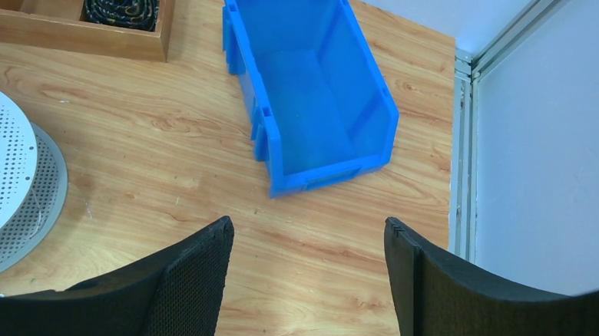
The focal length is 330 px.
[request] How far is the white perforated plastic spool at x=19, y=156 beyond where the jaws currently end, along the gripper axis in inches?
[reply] 5.0 inches
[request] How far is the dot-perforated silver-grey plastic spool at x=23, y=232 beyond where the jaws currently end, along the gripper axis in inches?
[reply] 3.4 inches
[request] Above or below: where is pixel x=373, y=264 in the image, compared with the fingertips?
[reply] below
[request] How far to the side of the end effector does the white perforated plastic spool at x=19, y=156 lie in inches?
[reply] 10.7 inches left
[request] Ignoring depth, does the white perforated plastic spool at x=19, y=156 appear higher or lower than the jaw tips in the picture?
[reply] higher
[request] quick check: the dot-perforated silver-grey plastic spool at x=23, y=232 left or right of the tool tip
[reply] left
